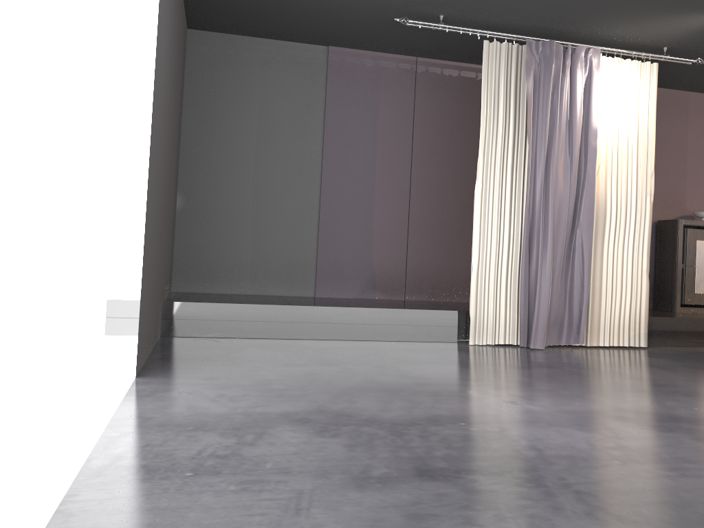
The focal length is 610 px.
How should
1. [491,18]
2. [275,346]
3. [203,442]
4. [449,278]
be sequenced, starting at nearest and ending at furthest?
[203,442]
[275,346]
[491,18]
[449,278]

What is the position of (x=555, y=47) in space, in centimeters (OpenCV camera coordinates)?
(190, -174, 568)

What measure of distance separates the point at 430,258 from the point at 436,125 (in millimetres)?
1492

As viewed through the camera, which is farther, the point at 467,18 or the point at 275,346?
the point at 467,18

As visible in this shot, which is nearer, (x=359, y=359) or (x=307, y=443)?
(x=307, y=443)

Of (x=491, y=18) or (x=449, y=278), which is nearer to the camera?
(x=491, y=18)

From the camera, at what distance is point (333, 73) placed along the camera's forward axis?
21.5 feet

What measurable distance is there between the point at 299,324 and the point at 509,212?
2.20 metres

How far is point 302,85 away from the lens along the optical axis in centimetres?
650

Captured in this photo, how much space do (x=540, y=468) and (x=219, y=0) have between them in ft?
15.6

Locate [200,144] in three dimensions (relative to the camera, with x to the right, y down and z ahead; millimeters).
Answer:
(-1559, -924, 6263)

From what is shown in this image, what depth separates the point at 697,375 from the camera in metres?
4.63

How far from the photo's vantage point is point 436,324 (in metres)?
5.70

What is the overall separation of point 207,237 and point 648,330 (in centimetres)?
460

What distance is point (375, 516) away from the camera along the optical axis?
186 centimetres

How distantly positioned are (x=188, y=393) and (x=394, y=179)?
396 cm

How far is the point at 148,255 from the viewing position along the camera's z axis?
385 centimetres

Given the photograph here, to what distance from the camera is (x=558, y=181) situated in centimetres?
565

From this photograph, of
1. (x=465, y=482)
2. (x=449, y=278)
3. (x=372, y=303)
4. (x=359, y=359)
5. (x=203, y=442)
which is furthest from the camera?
(x=449, y=278)

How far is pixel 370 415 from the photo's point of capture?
9.86 ft

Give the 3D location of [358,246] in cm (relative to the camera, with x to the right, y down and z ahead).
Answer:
(7, 14, 658)

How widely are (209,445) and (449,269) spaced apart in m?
4.70

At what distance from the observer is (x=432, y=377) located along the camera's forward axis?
404 cm
